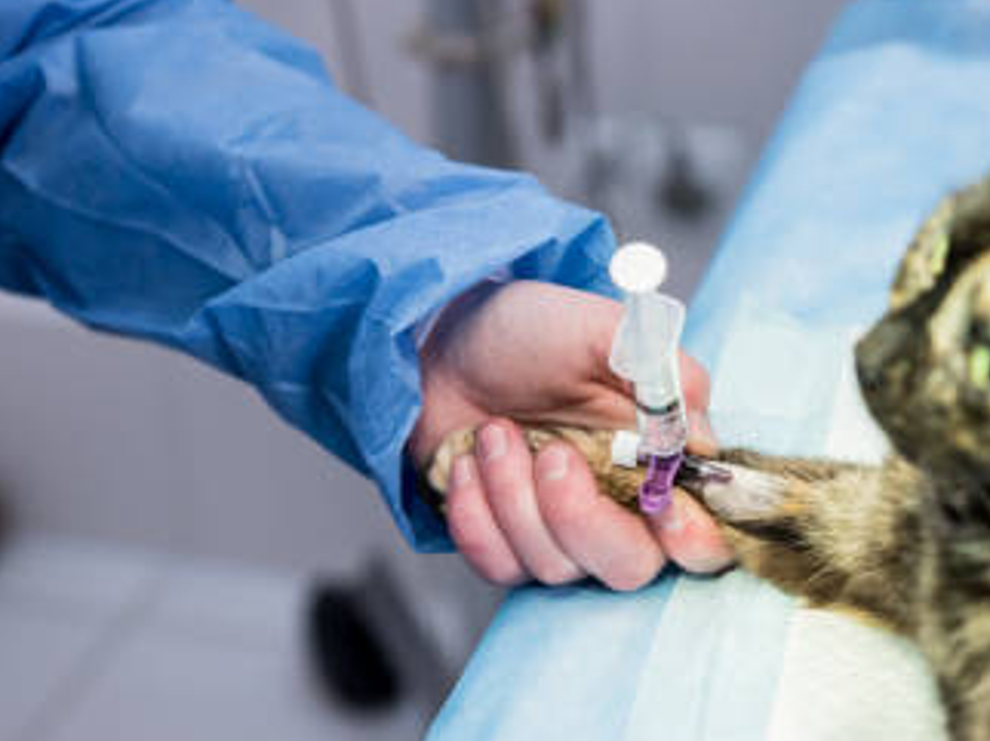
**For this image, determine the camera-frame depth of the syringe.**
51.2 cm

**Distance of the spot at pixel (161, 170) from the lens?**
57.5 cm

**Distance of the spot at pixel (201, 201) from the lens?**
57.6 cm

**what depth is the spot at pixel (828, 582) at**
53.4 cm

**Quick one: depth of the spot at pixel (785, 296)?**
64.9 cm

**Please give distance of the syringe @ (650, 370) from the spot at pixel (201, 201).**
15.2 cm

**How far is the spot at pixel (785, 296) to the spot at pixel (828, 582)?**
14.1 cm

